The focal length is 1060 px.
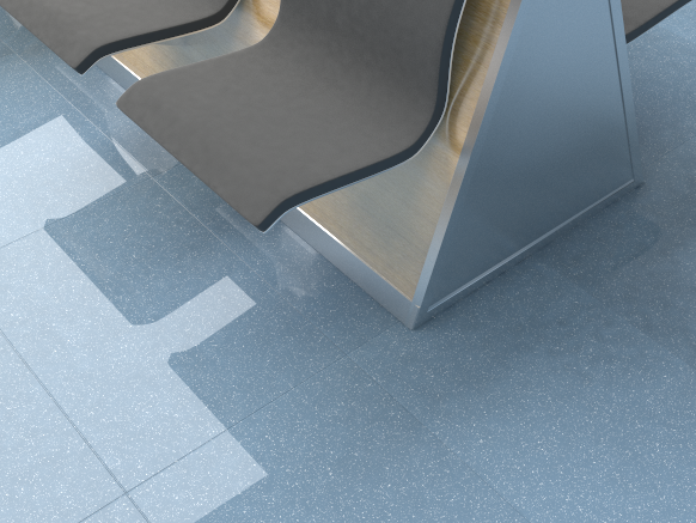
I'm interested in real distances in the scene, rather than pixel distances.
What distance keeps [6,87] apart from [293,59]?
3.36ft

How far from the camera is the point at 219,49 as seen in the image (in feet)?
8.13

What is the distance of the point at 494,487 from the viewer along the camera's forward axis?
187 centimetres

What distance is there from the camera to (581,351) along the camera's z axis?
2.10 metres

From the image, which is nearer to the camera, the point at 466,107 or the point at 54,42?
the point at 466,107

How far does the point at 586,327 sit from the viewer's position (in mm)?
2143

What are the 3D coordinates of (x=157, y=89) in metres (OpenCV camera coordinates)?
(-0.37, -0.34, 2.08)

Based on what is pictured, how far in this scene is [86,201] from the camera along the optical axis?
2.48m

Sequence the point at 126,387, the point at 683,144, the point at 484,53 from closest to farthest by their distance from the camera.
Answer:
the point at 484,53, the point at 126,387, the point at 683,144

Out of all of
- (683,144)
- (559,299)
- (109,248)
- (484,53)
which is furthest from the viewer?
(683,144)

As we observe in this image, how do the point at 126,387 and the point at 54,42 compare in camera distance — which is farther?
the point at 54,42

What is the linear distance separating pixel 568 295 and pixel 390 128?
0.54m

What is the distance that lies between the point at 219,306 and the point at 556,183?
0.75 metres

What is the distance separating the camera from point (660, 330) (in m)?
2.13

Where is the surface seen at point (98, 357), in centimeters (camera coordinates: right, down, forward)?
(-49, 19, 212)

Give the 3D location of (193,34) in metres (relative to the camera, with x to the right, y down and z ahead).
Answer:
(-0.37, -0.55, 2.55)

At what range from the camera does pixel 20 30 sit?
120 inches

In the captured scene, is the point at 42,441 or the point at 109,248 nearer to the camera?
the point at 42,441

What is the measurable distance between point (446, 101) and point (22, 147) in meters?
1.20

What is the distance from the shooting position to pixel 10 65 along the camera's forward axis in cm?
291

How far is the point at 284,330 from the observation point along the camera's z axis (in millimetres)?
2160

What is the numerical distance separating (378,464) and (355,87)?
2.38ft

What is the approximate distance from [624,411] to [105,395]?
0.98m
